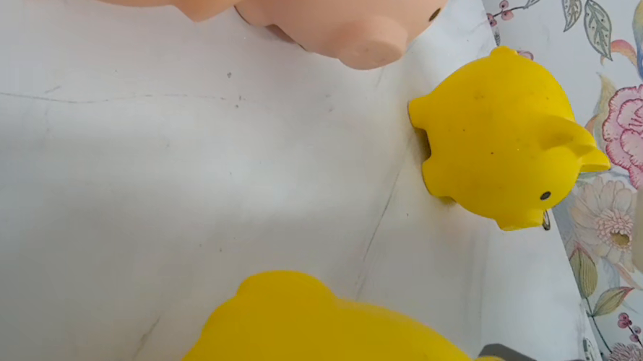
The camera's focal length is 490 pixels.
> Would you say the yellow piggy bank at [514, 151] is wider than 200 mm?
no
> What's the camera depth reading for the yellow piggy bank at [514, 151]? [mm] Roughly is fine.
That's 310 mm.
